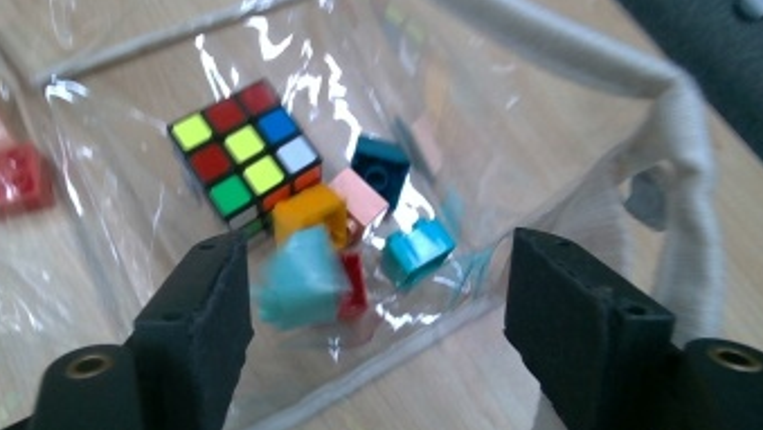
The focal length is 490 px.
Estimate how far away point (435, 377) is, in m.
0.266
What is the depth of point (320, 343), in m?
0.264
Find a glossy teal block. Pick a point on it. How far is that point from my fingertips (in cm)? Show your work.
Where the fingertips would meet: pixel (378, 258), depth ≈ 11.2 cm
Glossy teal block: pixel (417, 248), depth ≈ 25.5 cm
Ahead = object depth - fingertip depth = 25.5 - 11.2 = 14.3 cm
Right of the fingertips ≈ 3.2 cm
Down from the fingertips ≈ 0.3 cm
Straight-line distance = √(ahead² + right² + down²) = √(14.3² + 3.2² + 0.3²) = 14.7 cm
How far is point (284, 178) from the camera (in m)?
0.230
